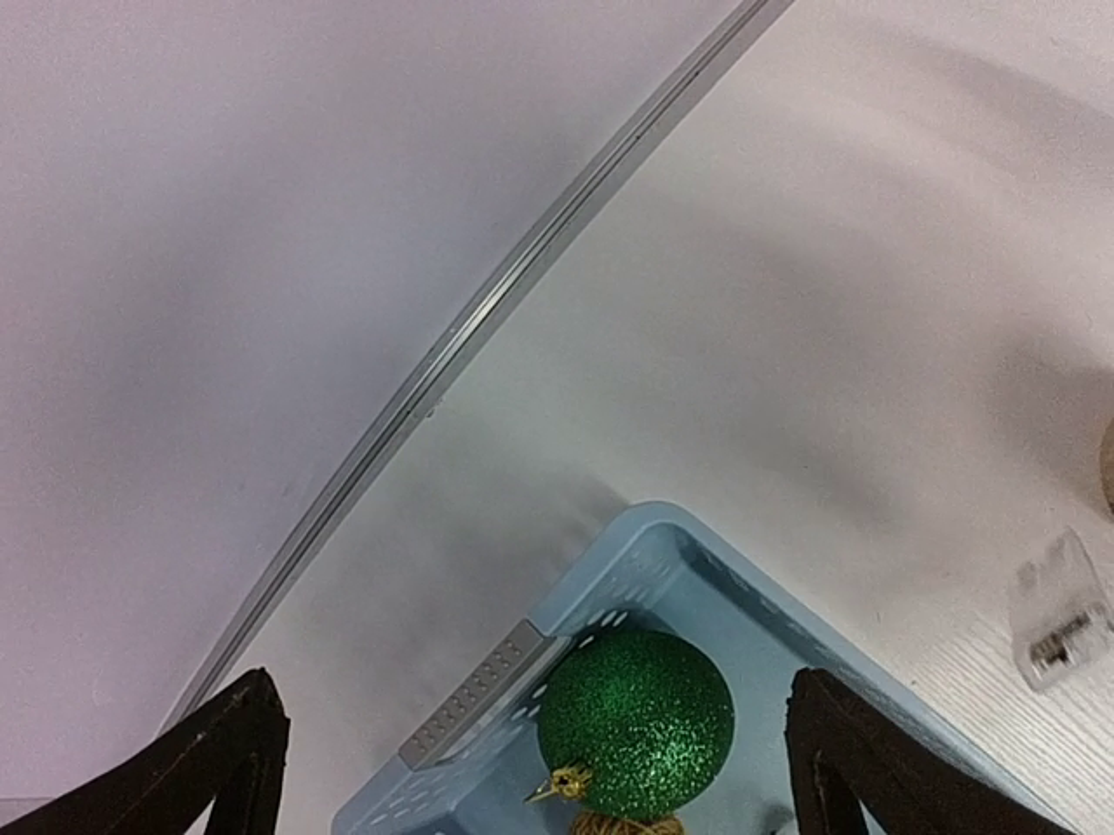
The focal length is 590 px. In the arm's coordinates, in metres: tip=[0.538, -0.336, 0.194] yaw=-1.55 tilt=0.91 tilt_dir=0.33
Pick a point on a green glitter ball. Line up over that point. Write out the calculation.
Green glitter ball: at (636, 721)
Where the gripper would land: (659, 678)
Offset right in the image ≈ -0.007 m
Offset up in the image ≈ -0.015 m
Image right, in the arm's axes = (cos(yaw), sin(yaw)) = (cos(-1.55), sin(-1.55)) = (0.021, -1.000)
Image up, in the arm's axes = (-sin(yaw), cos(yaw)) = (1.000, 0.021)
Move = offset right · image right + offset up · image up = -0.007 · (0.021, -1.000) + (-0.015) · (1.000, 0.021) = (-0.015, 0.007) m
New position = tip + move = (0.538, -0.336) + (-0.015, 0.007) = (0.523, -0.329) m
Length of the move = √((-0.015)² + 0.007²) = 0.017 m
Lined up already (within 0.02 m)? 0.017 < 0.02, so yes
